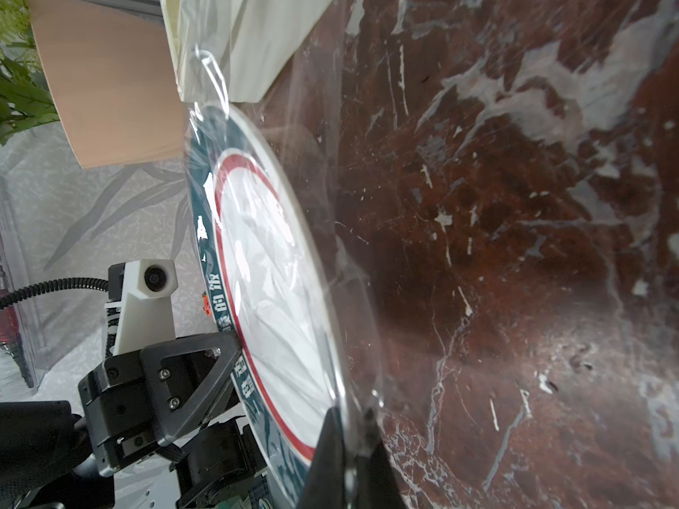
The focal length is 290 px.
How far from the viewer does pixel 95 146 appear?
0.380m

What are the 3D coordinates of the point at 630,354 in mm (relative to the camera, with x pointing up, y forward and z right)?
(-32, 95, 100)

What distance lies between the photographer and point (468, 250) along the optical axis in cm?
13.9

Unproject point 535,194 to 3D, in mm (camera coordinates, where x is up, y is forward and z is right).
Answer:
(22, 110, 77)

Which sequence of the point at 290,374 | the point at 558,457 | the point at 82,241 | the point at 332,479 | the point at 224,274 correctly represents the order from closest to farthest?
the point at 332,479, the point at 558,457, the point at 290,374, the point at 224,274, the point at 82,241

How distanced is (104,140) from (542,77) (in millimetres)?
472

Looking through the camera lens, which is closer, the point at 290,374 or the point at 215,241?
the point at 290,374

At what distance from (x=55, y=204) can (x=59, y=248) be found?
79 mm

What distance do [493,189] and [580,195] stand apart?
0.102 feet

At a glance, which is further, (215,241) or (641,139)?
(215,241)

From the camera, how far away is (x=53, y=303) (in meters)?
0.559

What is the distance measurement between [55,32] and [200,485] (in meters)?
0.515

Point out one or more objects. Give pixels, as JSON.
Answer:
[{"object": "plastic wrap", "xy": [346, 272]}]

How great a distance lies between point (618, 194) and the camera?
9.0 cm

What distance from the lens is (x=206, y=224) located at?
22.1 centimetres

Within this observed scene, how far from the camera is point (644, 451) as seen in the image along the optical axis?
0.096 metres

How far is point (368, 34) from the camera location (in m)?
0.165

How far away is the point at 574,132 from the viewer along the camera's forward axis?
0.316ft
